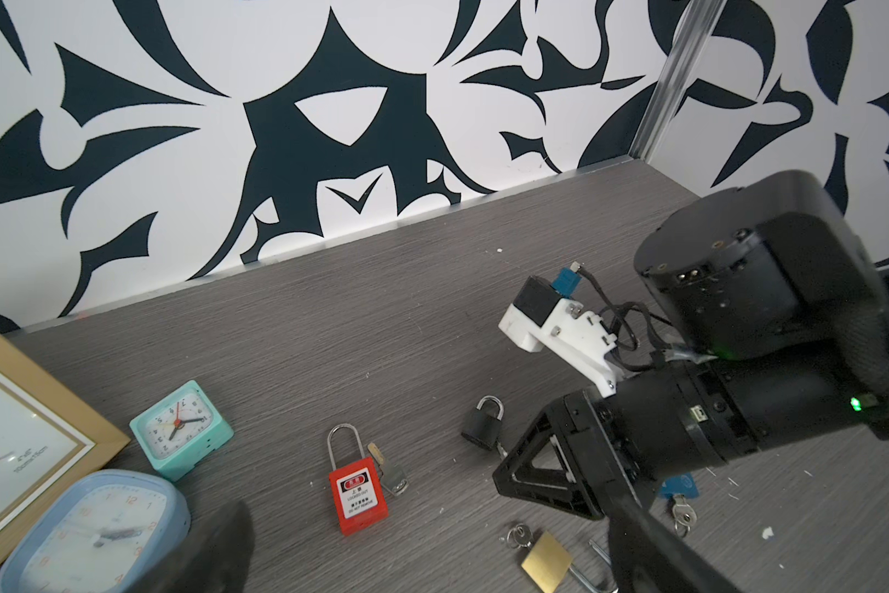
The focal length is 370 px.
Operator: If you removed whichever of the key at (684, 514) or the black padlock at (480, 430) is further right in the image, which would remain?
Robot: the black padlock
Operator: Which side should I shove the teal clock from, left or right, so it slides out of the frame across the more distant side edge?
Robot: left
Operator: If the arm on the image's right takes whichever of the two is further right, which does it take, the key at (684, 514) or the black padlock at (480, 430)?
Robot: the key
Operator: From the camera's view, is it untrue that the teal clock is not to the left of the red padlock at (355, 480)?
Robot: yes
